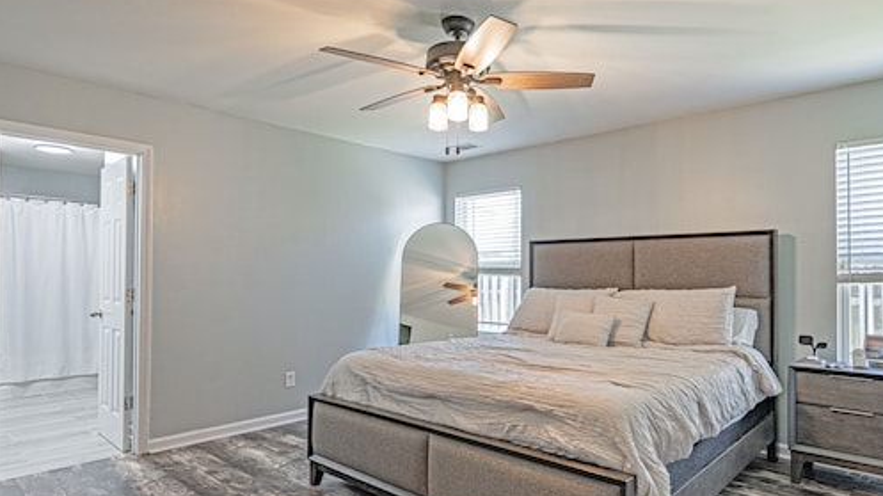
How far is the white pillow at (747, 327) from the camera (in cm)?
373.6
